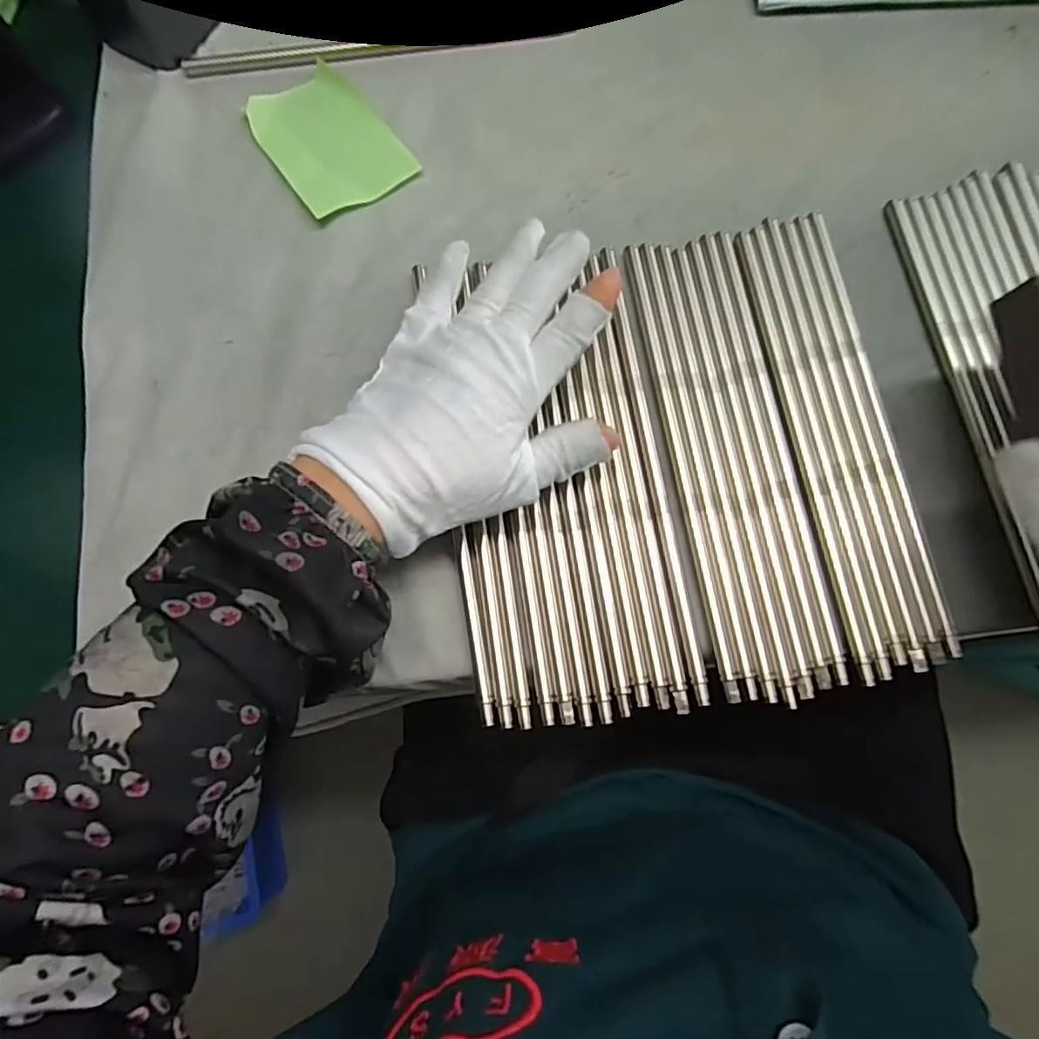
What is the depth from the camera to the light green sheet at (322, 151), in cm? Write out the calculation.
Edges: (289, 89), (376, 202)
Physical size across the view ≈ 7.8 cm
Apparent size = √((376 − 289)² + (202 − 89)²) = 143 px
Focal length ≈ 600 px
Depth = focal length × physical size ÷ apparent size = 600 × 7.8 ÷ 143 = 32.7 cm
